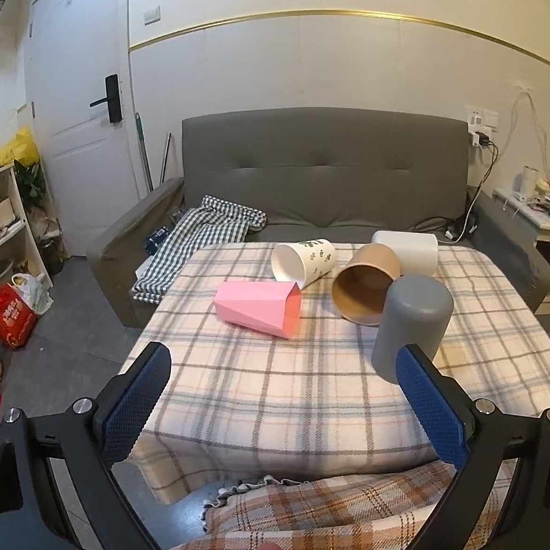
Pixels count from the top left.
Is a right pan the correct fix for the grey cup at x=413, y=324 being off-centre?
yes

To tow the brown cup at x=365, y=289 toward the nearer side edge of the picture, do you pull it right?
yes

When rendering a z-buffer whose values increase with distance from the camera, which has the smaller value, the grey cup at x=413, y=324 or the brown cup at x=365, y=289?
the grey cup

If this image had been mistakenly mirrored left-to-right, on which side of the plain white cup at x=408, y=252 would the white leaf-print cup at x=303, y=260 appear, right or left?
right

